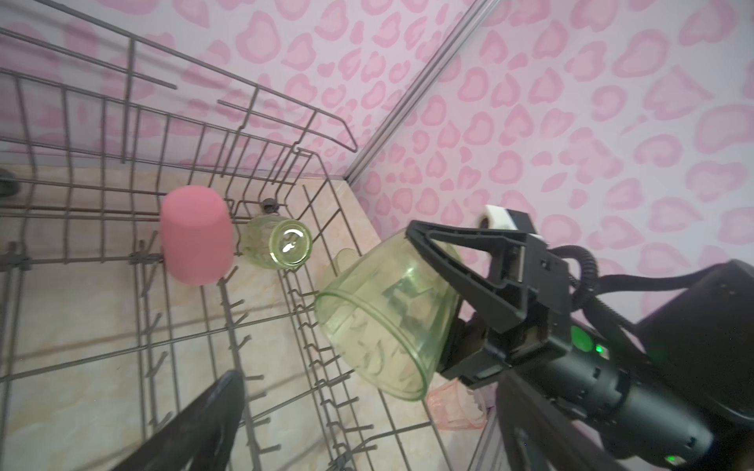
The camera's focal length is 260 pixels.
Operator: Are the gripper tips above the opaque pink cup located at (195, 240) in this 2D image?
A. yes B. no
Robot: B
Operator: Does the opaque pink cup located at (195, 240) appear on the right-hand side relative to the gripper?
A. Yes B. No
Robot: B
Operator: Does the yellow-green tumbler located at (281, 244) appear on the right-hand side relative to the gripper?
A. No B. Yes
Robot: A
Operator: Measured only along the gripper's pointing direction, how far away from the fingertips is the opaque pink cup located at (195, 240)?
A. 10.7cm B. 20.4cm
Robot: B
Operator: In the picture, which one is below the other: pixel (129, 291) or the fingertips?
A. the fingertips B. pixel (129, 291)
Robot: A
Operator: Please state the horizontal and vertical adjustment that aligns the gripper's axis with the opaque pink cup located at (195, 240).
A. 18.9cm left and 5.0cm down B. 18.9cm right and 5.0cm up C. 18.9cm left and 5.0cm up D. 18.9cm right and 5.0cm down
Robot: A
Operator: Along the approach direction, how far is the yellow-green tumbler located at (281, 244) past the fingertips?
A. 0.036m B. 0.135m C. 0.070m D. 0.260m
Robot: D
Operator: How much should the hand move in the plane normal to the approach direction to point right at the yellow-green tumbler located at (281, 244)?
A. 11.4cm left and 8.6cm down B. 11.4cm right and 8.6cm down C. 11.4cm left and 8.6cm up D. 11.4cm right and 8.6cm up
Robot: A
